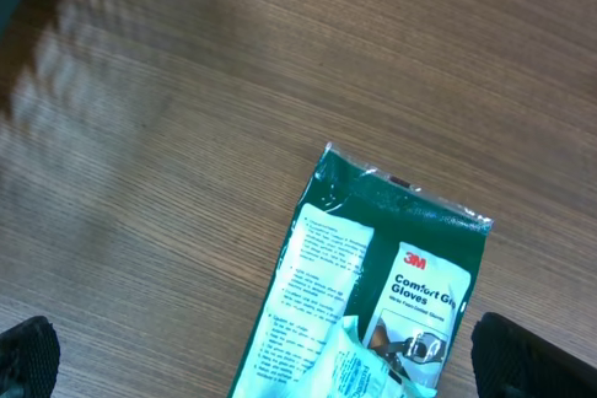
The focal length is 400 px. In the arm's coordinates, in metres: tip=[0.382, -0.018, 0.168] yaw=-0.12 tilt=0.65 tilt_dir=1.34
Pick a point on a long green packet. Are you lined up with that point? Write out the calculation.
Long green packet: pixel (378, 263)
Where the gripper would land if lowered straight down: (241, 297)
Offset right in the picture ≈ 0.091 m
Offset up in the picture ≈ 0.023 m
Picture right, in the arm's axes = (cos(yaw), sin(yaw)) = (cos(-0.12), sin(-0.12)) = (0.993, -0.120)
Picture up, in the arm's axes = (-sin(yaw), cos(yaw)) = (0.120, 0.993)
Move = offset right × picture right + offset up × picture up = 0.091 × (0.993, -0.120) + 0.023 × (0.120, 0.993) = (0.093, 0.012) m
New position = tip + move = (0.382, -0.018) + (0.093, 0.012) = (0.475, -0.006) m
Distance to move = √(0.093² + 0.012²) = 0.094 m
Lined up (within 0.02 m)? 0.094 ≥ 0.02, so no
